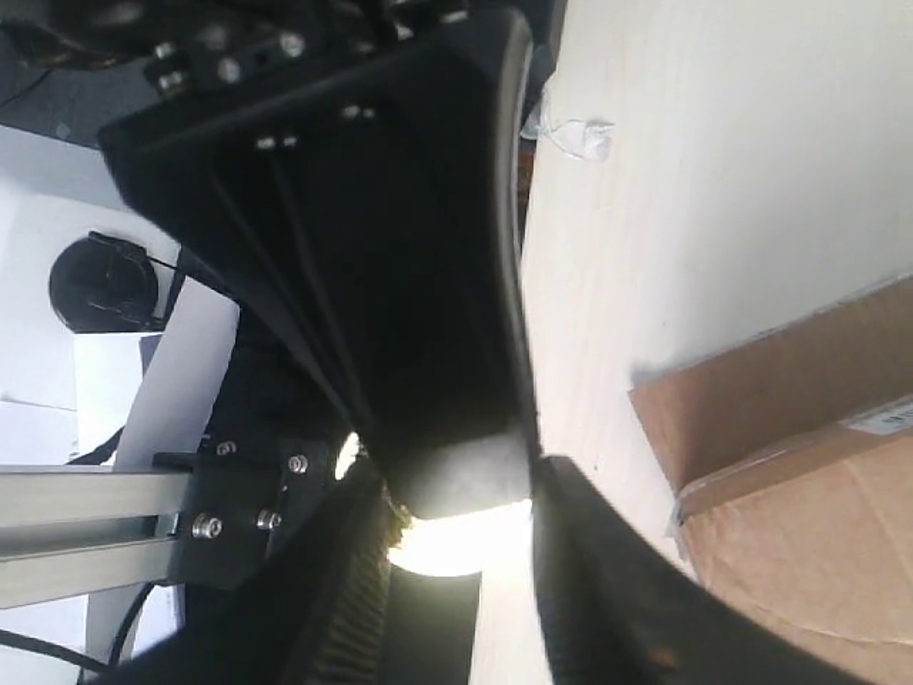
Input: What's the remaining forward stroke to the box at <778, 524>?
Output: The box at <778, 524> is 56 mm ahead.
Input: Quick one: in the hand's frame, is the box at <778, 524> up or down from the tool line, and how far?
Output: It's 44 mm down.
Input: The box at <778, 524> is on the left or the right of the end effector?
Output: Right!
